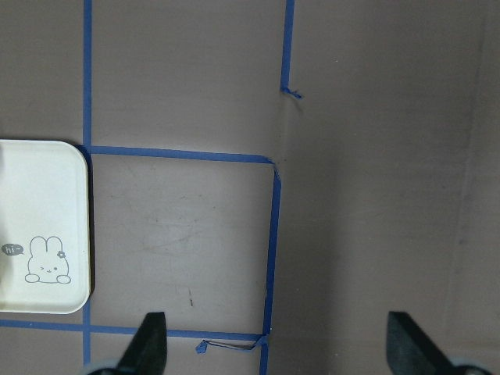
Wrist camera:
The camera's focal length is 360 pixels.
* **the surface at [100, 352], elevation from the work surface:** 0.0 inches.
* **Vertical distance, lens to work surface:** 17.8 inches.
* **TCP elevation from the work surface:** 11.9 inches.
